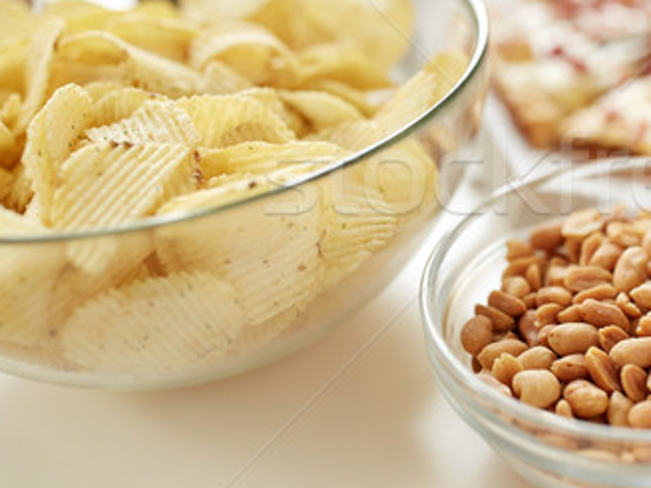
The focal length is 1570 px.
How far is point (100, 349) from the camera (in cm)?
43.1
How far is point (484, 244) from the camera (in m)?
0.491
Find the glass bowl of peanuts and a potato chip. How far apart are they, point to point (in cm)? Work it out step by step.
Glass bowl of peanuts: pixel (650, 333), depth ≈ 43.9 cm
Potato chip: pixel (154, 325), depth ≈ 42.8 cm
Difference across the image ≈ 13.6 cm
Depth difference = 43.9 − 42.8 = 1.1 cm
Total distance = √(difference across the image² + depth difference²) = √(13.6² + 1.1²) = 13.6 cm
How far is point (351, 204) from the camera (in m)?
0.444
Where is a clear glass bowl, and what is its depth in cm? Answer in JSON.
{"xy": [634, 451], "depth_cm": 39.9}
